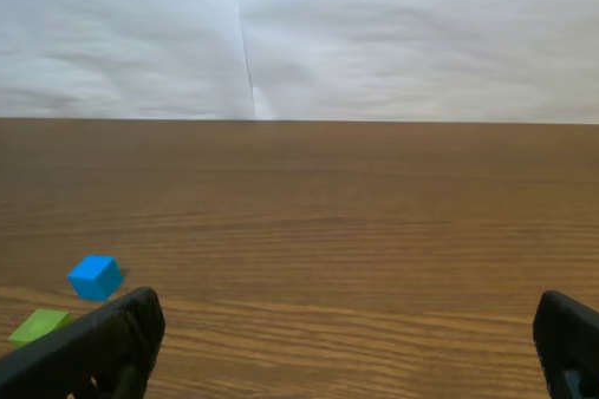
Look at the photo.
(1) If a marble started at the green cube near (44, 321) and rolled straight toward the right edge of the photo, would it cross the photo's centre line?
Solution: yes
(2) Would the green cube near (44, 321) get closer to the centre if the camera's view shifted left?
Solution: yes
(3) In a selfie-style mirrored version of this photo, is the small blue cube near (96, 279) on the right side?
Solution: yes
